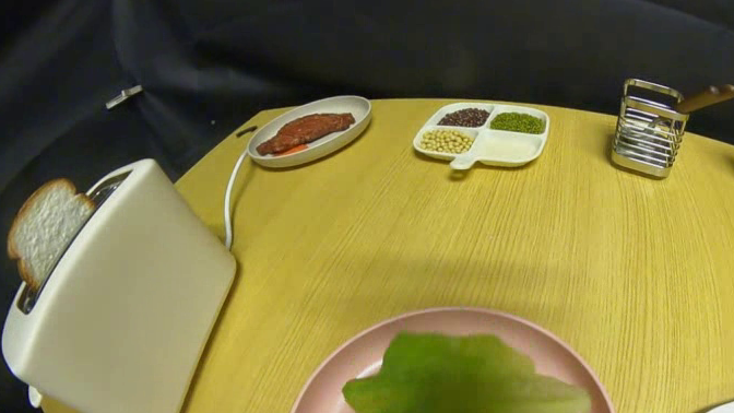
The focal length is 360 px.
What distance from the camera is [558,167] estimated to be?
37.4cm

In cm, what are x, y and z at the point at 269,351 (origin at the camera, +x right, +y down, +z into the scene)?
(-8.6, 12.9, 26.6)

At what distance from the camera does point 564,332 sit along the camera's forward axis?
212mm

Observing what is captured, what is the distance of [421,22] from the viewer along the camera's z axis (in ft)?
1.821

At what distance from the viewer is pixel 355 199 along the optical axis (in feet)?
1.342

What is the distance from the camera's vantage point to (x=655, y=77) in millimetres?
424

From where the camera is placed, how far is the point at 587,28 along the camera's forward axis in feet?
1.425

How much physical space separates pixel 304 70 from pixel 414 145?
0.429 m

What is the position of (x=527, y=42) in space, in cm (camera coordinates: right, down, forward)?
(23.6, -33.4, 50.3)

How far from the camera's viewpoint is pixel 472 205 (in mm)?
350

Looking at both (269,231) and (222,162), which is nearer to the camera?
(269,231)

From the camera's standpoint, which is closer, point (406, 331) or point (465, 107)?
point (406, 331)

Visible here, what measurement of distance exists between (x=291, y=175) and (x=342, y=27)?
0.367m

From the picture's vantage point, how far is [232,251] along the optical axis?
1.290ft

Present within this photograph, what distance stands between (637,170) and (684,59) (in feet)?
1.024

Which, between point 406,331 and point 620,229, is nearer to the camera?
point 406,331

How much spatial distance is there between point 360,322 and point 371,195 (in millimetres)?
184

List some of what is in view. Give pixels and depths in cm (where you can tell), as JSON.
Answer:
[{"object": "pink plate", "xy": [317, 410], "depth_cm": 18.8}, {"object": "toaster", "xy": [125, 307]}]
